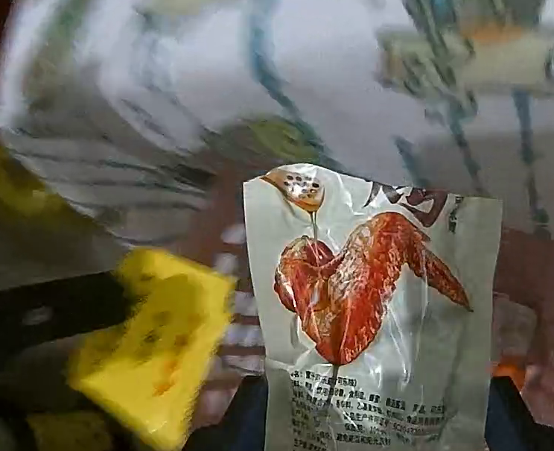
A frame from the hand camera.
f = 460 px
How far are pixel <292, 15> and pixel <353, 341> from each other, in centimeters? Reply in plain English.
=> Pixel <292, 15> and pixel <353, 341> sit about 8.4 cm from each other.
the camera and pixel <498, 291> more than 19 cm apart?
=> Yes
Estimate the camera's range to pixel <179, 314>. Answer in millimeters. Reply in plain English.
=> Relative to the camera, pixel <179, 314> sits at a depth of 151 mm.
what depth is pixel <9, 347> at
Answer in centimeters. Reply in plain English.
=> The depth of pixel <9, 347> is 10.4 cm.
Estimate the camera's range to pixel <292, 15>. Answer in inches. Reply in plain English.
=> Pixel <292, 15> lies at roughly 4.1 in from the camera.
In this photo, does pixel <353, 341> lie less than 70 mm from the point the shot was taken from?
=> No
